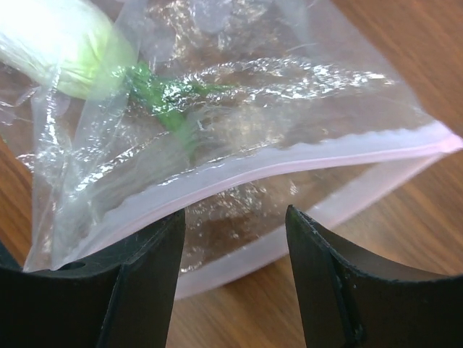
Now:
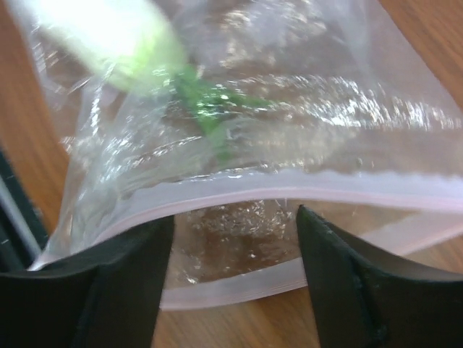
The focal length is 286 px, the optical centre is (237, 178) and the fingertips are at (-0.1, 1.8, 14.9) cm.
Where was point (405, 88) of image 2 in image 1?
[348, 58]
